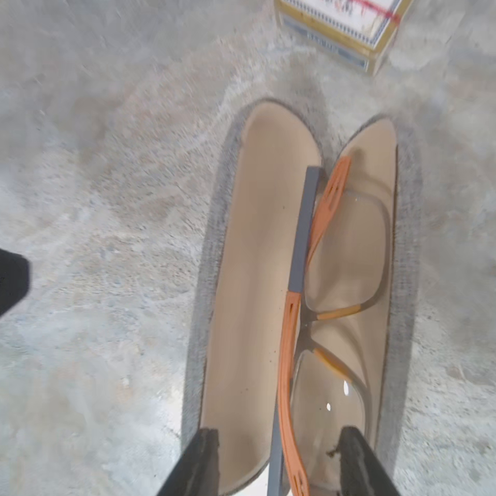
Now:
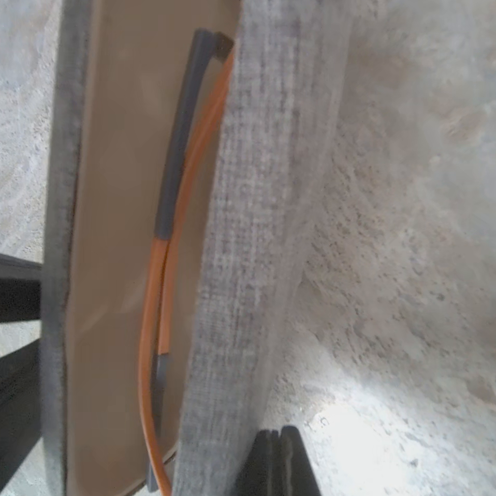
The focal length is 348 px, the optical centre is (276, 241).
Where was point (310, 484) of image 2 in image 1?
on the gripper
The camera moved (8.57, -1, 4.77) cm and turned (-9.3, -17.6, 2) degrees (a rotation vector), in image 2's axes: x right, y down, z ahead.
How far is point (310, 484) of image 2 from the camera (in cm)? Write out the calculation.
Match in image 1: it moves with the camera, so can't triangulate
Estimated depth ≈ 7.0 cm
